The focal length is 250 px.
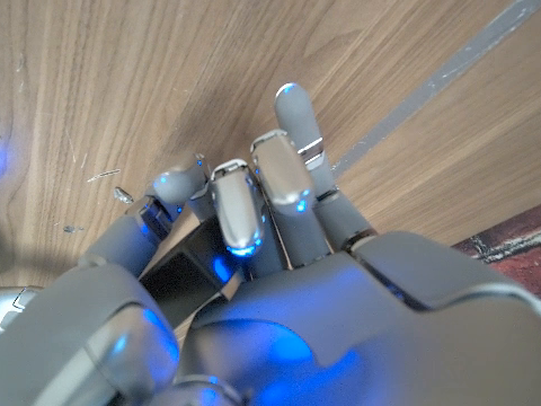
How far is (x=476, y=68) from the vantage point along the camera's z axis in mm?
215

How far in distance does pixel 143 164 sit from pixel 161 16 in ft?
0.378

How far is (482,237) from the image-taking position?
397mm

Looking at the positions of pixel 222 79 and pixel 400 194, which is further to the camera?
pixel 400 194

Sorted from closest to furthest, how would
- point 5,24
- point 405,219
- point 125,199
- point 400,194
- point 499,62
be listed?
point 5,24 < point 499,62 < point 125,199 < point 400,194 < point 405,219

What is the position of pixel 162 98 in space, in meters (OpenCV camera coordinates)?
(-0.084, -0.074, 0.186)

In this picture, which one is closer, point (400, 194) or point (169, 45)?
point (169, 45)

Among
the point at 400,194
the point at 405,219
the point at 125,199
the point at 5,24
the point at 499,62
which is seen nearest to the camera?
the point at 5,24

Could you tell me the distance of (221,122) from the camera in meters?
0.209

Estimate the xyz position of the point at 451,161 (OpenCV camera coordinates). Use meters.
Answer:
(0.180, -0.038, 0.283)

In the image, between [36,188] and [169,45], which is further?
[36,188]

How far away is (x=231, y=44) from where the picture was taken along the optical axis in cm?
17.0

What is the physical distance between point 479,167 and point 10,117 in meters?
0.436

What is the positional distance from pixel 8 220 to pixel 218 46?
0.291 m

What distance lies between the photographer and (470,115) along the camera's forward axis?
24.5cm

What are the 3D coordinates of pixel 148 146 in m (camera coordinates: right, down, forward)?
(-0.110, -0.047, 0.212)

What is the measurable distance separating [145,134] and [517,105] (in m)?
0.317

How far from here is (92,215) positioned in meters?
0.260

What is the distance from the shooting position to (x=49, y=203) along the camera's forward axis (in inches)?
9.32

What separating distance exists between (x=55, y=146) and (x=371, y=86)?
26.6cm

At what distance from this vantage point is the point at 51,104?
0.564ft

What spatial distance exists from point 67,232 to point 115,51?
0.725 feet

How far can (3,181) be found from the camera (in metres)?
0.209
